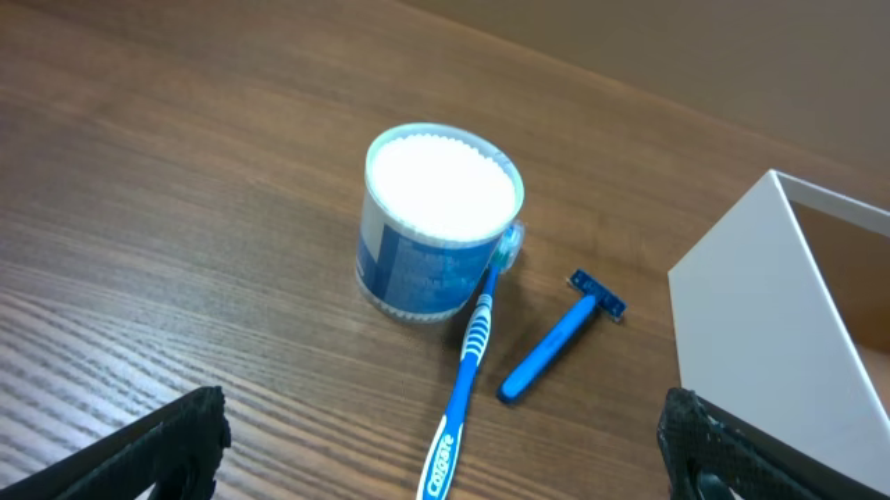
In a y-up frame laid over the photo, is the y component of the offset vector from the blue razor near (598, 299) toward the toothbrush near (440, 464) negative or positive?
=> negative
Counting items across the picture from one side, which side, left or right, should you count from for the white-lidded blue jar near (419, 265) to be counted before the blue razor near (598, 299)?
=> left
Suppose wrapping paper unrolled sideways across the frame reached the toothbrush near (440, 464) first and the blue razor near (598, 299) second. Which edge, left or right, did it start at?
=> left
